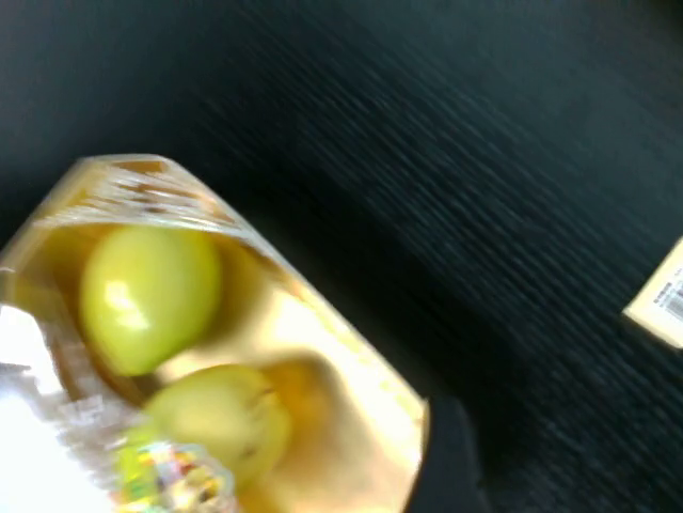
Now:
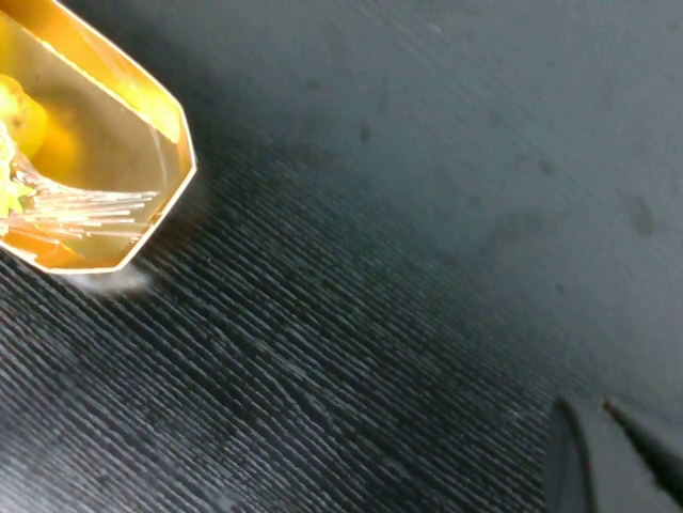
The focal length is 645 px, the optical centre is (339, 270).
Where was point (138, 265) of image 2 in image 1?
out of view
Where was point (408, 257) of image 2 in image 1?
out of view
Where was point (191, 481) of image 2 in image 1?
out of view
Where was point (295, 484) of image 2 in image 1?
on the gripper
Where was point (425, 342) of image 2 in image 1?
out of view
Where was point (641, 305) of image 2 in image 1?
out of view
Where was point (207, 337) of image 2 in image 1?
out of view
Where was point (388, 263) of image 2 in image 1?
out of view
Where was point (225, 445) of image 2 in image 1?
out of view
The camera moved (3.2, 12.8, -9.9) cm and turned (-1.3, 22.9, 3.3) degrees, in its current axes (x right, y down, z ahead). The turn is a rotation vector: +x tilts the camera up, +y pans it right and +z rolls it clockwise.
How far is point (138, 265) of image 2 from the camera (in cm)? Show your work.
Match in image 1: out of view, so can't triangulate
Depth by eye ~ 33.7 cm
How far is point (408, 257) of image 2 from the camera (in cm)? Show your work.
Match in image 1: out of view, so can't triangulate
Depth by eye ~ 35.6 cm
